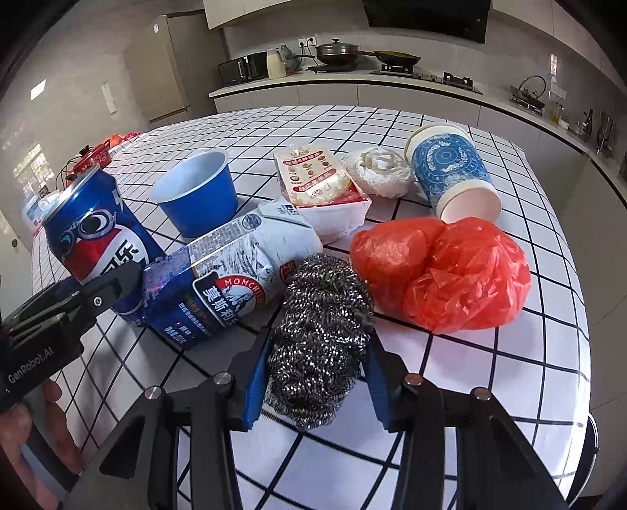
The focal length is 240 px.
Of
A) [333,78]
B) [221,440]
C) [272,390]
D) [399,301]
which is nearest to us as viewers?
[221,440]

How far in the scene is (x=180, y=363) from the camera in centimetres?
12.4

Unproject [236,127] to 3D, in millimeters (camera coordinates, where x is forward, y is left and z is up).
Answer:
(395, 156, 278)

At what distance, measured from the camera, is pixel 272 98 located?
140.4cm

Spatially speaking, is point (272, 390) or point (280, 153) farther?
point (280, 153)

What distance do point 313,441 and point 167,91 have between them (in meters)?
2.387

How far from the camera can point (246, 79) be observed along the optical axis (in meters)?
1.419

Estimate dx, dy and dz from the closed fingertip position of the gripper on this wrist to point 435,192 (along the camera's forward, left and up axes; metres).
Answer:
(0.018, -0.082, 0.090)

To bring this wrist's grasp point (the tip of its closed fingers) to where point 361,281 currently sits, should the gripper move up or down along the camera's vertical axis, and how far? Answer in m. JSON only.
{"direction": "up", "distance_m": 0.031}

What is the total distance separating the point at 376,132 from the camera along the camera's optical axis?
298 millimetres

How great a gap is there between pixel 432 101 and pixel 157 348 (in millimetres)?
1532

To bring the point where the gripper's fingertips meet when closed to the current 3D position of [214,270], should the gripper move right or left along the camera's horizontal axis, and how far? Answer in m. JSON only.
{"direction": "left", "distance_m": 0.050}

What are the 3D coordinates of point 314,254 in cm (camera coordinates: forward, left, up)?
(13.1, 0.1, 0.8)

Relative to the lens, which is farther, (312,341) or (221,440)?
(312,341)

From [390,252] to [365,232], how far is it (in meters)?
0.023

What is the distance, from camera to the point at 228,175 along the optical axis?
0.600ft

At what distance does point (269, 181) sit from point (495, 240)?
21.1 cm

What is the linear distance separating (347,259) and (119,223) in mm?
144

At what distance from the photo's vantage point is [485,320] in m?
0.094

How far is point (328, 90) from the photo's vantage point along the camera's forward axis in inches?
48.02

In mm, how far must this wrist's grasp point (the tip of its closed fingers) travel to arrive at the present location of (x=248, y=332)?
41

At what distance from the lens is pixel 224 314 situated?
0.121 m

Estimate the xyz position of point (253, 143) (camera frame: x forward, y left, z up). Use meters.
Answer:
(0.317, 0.094, 0.188)

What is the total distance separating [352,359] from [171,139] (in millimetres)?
640

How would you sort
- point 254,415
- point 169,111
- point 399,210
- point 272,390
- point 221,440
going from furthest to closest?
point 169,111 → point 399,210 → point 272,390 → point 254,415 → point 221,440

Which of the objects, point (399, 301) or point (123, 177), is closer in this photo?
point (399, 301)

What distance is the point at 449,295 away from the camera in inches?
3.71
